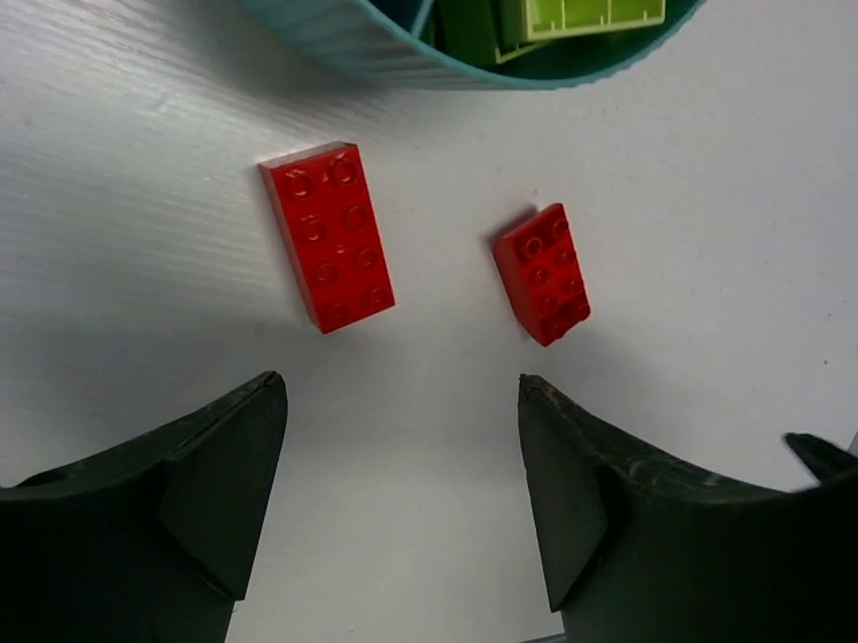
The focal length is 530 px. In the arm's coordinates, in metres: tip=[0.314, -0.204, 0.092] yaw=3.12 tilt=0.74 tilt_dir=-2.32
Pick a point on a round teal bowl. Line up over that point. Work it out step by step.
Round teal bowl: pixel (346, 34)
Spot straight below the gripper: (323, 322)
Offset right in the image ~ -0.011 m (as if seen from straight overhead; perspective puts the point's pixel right of the landing spot)
Offset up in the image ~ 0.088 m
Image right, in the arm's axes = (cos(yaw), sin(yaw)) = (cos(3.12), sin(3.12)) = (-1.000, 0.022)
Image up, in the arm's axes = (-sin(yaw), cos(yaw)) = (-0.022, -1.000)
Move = offset right * image right + offset up * image up = -0.011 * (-1.000, 0.022) + 0.088 * (-0.022, -1.000) = (0.009, -0.088) m
New position = tip + move = (0.314, -0.204) + (0.009, -0.088) = (0.323, -0.292) m
Distance to move = sqrt(0.009**2 + (-0.088)**2) = 0.088 m
Lined up before the move (within 0.02 m)? 0.088 >= 0.02, so no
